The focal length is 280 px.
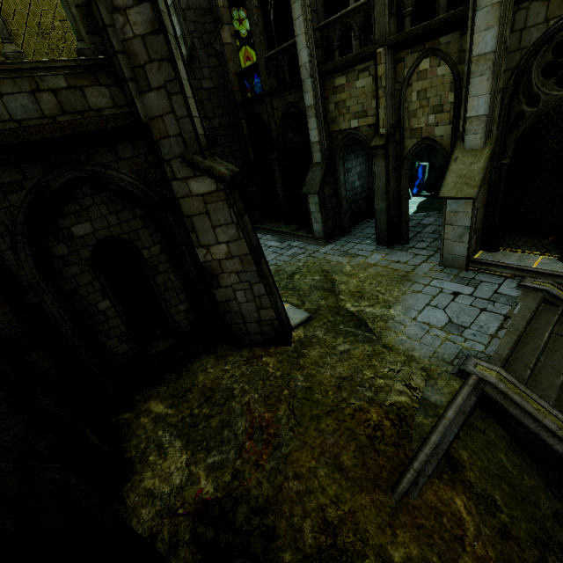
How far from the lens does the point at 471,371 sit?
560 centimetres

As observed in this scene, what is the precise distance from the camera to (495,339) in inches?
251

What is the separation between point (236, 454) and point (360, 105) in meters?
11.4

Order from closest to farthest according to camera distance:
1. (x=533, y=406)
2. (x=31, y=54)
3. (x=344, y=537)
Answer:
1. (x=344, y=537)
2. (x=533, y=406)
3. (x=31, y=54)

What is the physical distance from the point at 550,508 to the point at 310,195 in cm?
1155

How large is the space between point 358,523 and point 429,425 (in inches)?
86.4

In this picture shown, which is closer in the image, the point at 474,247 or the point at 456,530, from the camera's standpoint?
the point at 456,530

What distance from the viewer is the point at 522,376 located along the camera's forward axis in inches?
225

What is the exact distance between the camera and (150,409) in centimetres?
606

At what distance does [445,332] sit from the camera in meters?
6.90

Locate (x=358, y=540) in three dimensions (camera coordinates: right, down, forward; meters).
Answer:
(0.97, 3.28, 3.56)

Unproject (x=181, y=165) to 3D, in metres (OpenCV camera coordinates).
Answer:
(-1.86, -2.15, 5.23)

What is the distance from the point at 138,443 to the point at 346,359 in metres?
4.55

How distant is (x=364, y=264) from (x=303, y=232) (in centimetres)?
459

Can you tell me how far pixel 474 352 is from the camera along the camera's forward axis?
244 inches

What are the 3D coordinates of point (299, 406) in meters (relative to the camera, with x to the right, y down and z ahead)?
(0.35, 2.43, 5.46)

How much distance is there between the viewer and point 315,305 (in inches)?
347

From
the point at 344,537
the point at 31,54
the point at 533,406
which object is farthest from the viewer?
the point at 31,54

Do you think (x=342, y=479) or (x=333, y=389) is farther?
(x=333, y=389)

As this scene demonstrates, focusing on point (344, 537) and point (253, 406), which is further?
point (253, 406)

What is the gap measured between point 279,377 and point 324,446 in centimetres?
182

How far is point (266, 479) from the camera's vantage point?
4.38 metres

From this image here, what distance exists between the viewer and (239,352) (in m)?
7.23
